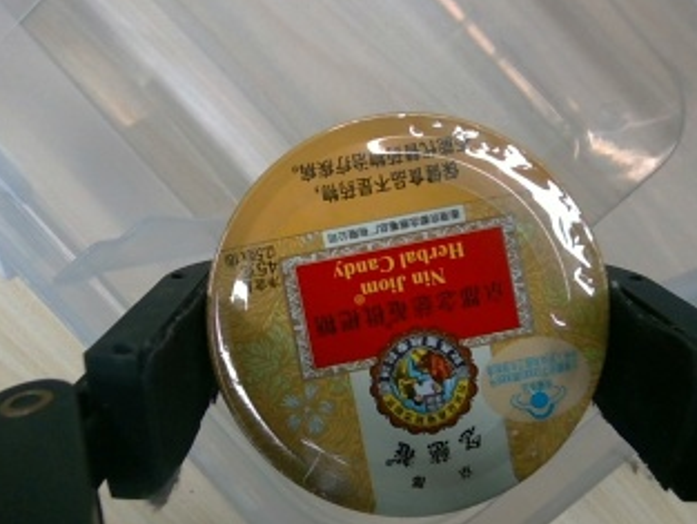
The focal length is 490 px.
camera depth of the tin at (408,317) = 0.070 meters
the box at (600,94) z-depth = 0.185 meters
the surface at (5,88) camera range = 0.196 meters
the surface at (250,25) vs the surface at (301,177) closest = the surface at (301,177)
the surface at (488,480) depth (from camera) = 0.071 meters
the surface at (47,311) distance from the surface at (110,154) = 0.070 meters
